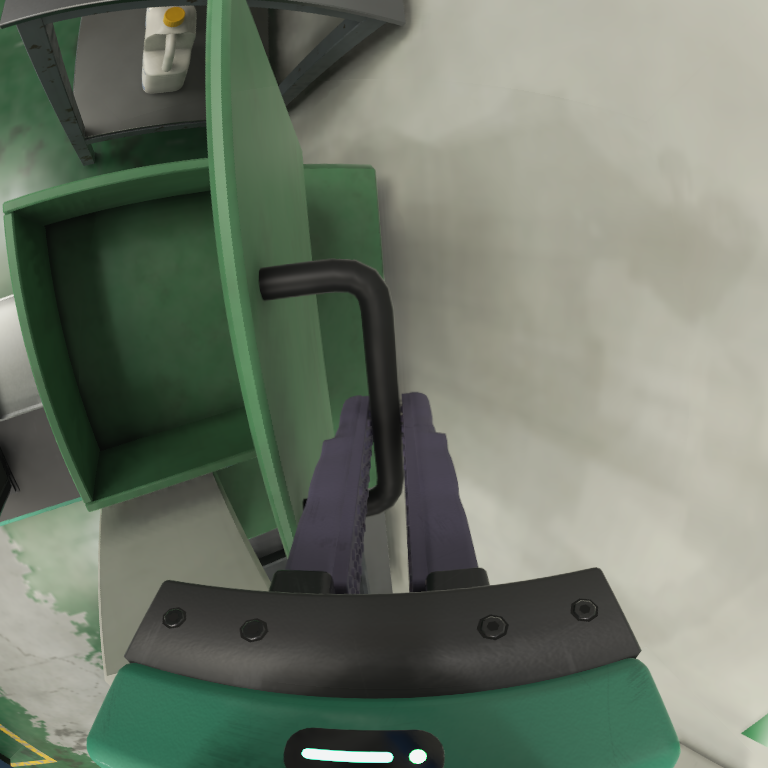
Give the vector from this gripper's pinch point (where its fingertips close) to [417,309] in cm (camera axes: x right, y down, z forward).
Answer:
(5.8, -14.4, 51.2)

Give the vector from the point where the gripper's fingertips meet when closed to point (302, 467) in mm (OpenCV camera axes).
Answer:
(-40, 28, 11)

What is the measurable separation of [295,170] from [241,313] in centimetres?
22.7

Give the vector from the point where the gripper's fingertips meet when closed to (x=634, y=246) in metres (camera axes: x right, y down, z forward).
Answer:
(0.264, -0.157, 0.166)

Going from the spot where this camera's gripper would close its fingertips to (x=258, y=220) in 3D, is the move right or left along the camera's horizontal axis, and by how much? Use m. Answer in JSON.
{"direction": "left", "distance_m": 0.047}

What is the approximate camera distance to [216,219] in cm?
9.8

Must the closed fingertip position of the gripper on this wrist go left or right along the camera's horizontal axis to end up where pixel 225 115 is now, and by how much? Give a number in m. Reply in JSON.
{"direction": "left", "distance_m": 0.047}

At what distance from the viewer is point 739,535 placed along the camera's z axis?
281 mm

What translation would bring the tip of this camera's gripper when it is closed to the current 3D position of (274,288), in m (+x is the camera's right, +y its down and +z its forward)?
(-0.038, -0.044, -0.042)

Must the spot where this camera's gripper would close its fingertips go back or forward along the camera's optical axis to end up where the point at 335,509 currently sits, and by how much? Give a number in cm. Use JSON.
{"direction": "back", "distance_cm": 7.4}

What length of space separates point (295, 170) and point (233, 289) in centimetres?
22.5

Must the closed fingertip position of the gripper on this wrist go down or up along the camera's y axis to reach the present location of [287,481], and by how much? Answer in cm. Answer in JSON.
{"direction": "down", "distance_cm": 2.4}

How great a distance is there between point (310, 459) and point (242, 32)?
0.207 meters

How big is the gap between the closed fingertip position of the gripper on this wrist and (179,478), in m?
0.336

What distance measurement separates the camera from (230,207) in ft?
0.320

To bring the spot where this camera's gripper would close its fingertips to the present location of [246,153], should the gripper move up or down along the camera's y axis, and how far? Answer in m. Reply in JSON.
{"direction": "up", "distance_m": 0.089}

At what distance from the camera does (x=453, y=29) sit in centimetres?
40.0

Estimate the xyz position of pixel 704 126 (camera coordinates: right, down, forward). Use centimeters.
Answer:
(30.3, -24.4, 21.9)

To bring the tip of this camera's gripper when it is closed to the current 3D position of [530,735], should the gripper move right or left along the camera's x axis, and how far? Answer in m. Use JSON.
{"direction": "right", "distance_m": 0.016}

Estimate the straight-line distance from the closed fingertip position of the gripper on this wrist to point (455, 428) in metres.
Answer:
0.531
